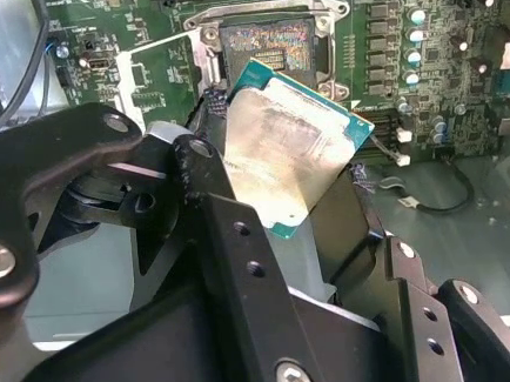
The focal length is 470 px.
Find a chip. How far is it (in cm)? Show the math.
Location: (288, 149)
Endpoints: (226, 123), (331, 183)
Span in the image = √((331 − 226)² + (183 − 123)²) = 121 px
Real span ≈ 3.8 cm
Distance from the camera = focal length × real span ÷ span in the image = 470 × 3.8 ÷ 121 = 14.8 cm
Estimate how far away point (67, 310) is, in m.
0.263
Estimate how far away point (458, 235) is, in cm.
28.8
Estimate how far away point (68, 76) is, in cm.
31.2
